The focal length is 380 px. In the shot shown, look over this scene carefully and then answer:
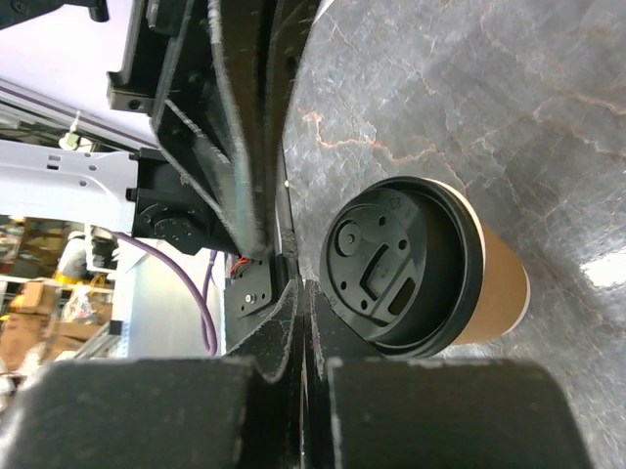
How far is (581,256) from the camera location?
0.21 m

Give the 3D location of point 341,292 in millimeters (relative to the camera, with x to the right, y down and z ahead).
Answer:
(15, 29, 192)

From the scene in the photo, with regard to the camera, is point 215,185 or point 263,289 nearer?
point 215,185

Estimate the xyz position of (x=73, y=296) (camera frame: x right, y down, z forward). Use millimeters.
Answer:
(-1966, 507, 3140)

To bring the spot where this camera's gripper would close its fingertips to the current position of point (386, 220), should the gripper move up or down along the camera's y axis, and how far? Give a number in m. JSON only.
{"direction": "up", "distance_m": 0.028}

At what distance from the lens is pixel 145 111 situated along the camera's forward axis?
183 mm

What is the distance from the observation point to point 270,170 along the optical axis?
0.527 feet

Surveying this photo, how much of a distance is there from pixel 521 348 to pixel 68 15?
0.65 m

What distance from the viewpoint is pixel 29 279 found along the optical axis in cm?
345.4

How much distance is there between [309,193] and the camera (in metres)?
0.41

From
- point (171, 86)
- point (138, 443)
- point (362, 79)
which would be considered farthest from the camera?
point (362, 79)

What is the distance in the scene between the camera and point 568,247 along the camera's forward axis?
0.21 metres

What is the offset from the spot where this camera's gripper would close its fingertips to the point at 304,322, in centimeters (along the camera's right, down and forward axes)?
(0.0, 0.2, -4.9)

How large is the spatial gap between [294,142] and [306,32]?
0.29 m

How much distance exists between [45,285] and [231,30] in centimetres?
403.6

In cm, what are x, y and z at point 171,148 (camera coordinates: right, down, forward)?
(-6.7, -4.2, 18.4)

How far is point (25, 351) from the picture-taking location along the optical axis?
114.99 inches

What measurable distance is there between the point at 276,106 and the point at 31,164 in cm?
27.2

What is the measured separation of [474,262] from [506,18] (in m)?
0.23

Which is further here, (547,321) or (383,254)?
(547,321)

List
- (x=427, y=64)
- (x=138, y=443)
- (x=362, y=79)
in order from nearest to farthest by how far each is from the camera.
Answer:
1. (x=138, y=443)
2. (x=427, y=64)
3. (x=362, y=79)

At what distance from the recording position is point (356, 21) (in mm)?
416

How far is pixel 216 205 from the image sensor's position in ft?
0.57

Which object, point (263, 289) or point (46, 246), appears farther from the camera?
point (46, 246)

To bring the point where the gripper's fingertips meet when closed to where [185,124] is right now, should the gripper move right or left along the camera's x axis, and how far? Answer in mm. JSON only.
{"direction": "left", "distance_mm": 58}

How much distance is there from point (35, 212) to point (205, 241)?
149 millimetres

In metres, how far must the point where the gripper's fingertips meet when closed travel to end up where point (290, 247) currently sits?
0.26
